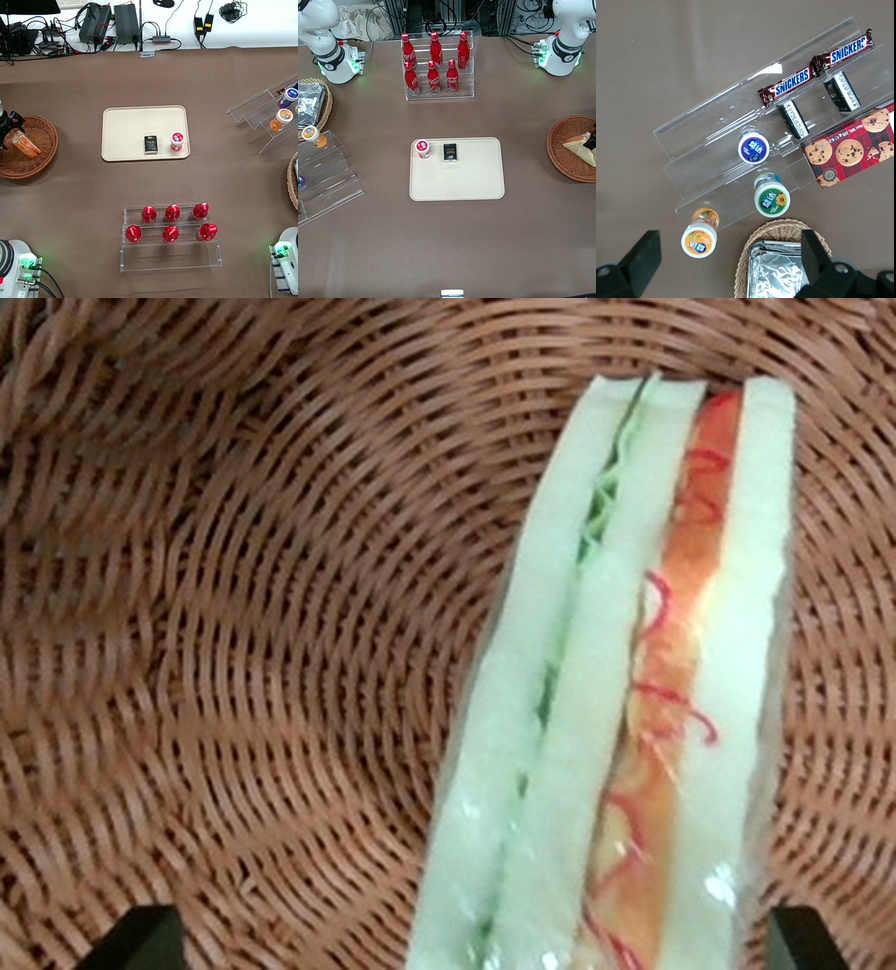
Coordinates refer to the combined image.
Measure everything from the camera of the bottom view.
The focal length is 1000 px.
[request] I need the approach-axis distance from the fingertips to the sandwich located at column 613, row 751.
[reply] About 0.010 meters.
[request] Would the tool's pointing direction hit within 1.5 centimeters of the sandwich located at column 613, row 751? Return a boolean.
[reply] False
